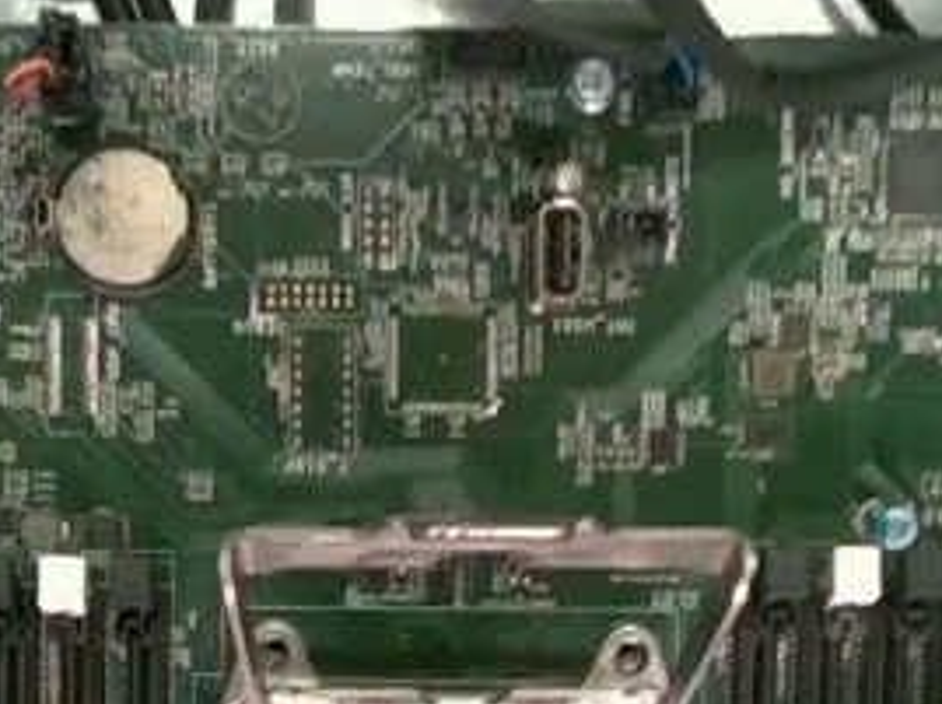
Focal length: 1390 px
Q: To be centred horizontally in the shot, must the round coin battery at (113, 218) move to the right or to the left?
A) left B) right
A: B
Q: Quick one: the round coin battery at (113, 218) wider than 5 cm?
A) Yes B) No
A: B
